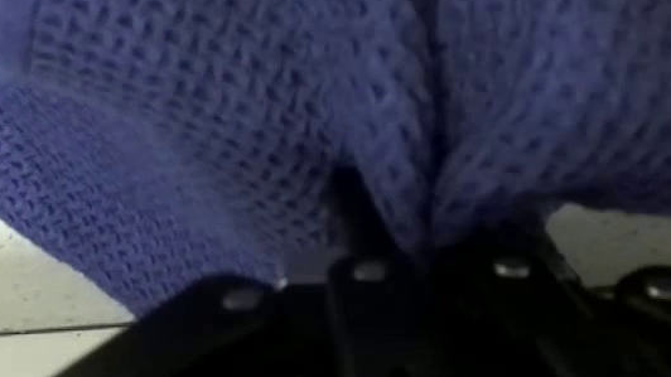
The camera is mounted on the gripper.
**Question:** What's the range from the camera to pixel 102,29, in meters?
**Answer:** 0.141

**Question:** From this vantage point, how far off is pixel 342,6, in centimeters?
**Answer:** 14.2

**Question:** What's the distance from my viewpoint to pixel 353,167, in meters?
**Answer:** 0.152

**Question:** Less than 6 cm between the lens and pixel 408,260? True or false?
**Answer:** False

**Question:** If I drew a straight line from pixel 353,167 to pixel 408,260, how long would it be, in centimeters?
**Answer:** 3.0

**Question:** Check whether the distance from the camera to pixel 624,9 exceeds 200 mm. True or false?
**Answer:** False

